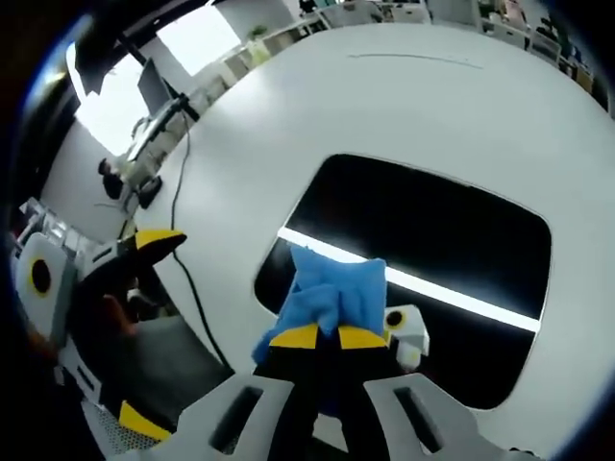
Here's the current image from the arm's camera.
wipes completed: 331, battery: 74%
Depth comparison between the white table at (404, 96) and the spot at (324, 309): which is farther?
The white table at (404, 96)
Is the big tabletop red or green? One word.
White
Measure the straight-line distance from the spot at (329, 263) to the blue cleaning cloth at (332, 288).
2.0 centimeters
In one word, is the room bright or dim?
Bright
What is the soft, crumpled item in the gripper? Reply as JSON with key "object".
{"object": "blue cloth"}
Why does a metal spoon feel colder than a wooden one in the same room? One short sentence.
Metal conducts heat away from your hand faster than wood does.
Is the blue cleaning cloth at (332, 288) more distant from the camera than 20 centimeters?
No
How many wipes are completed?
331 wipes have been completed.
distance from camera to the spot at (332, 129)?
21.6 centimeters
